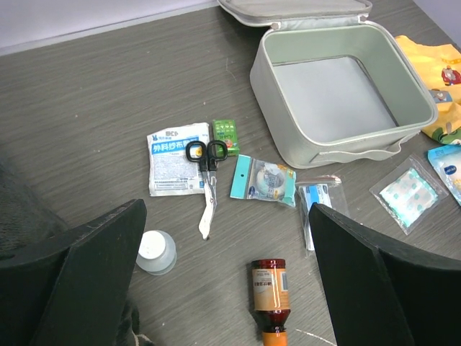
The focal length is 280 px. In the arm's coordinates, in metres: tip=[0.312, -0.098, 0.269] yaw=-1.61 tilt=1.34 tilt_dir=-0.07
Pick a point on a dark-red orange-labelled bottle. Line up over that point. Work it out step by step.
Dark-red orange-labelled bottle: pixel (272, 310)
Spot straight below the gripper: (201, 269)
Offset right in the image ≈ 0.083 m
Offset up in the image ≈ -0.050 m
Image right, in the arm's axes = (cos(yaw), sin(yaw)) = (cos(-1.61), sin(-1.61)) = (-0.039, -0.999)
Image up, in the arm's axes = (-sin(yaw), cos(yaw)) = (0.999, -0.039)
Move = offset right × image right + offset up × image up = 0.083 × (-0.039, -0.999) + (-0.050) × (0.999, -0.039) = (-0.053, -0.081) m
Goal = tip + move = (0.312, -0.098) + (-0.053, -0.081) = (0.259, -0.179) m
Length of the move = √((-0.053)² + (-0.081)²) = 0.097 m
Lined up before moving (within 0.02 m)? 0.097 ≥ 0.02, so no
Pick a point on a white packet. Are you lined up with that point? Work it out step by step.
White packet: pixel (175, 176)
Spot straight below the gripper: (201, 269)
Offset right in the image ≈ -0.045 m
Offset up in the image ≈ 0.124 m
Image right, in the arm's axes = (cos(yaw), sin(yaw)) = (cos(-1.61), sin(-1.61)) = (-0.039, -0.999)
Image up, in the arm's axes = (-sin(yaw), cos(yaw)) = (0.999, -0.039)
Move = offset right × image right + offset up × image up = -0.045 × (-0.039, -0.999) + 0.124 × (0.999, -0.039) = (0.126, 0.040) m
Goal = tip + move = (0.312, -0.098) + (0.126, 0.040) = (0.438, -0.058) m
Length of the move = √(0.126² + 0.040²) = 0.132 m
Lined up (within 0.02 m)? 0.132 ≥ 0.02, so no
